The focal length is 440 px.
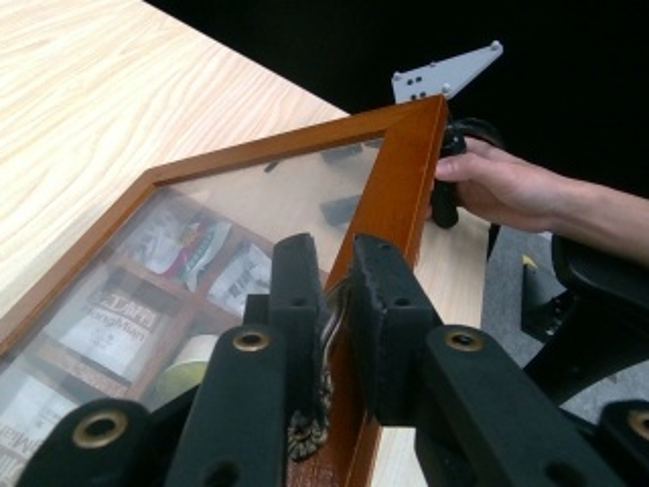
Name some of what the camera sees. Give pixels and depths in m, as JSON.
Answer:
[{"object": "metal clasp", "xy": [307, 437], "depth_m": 0.086}]

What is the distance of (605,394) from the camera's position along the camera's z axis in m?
1.431

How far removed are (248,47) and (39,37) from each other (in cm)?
36.8

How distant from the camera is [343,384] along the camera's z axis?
10.0 cm

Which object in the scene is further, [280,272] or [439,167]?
[439,167]

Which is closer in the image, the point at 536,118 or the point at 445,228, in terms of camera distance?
the point at 445,228

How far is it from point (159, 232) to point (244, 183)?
6.0 cm

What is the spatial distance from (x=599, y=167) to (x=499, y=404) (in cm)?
73.8

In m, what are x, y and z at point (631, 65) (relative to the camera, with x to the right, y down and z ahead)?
(0.386, -0.224, 0.583)

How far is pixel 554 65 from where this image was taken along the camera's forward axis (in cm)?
61.1

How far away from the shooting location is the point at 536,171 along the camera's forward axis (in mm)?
381

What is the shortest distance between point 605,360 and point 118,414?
54.6 centimetres

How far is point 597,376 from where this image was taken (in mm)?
507

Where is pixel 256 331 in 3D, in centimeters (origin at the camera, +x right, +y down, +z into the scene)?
(-1.2, 1.5, 7.4)

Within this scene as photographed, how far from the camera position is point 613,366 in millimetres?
491

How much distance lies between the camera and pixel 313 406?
0.084 m

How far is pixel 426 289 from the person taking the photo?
415mm

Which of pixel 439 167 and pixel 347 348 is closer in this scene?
pixel 347 348
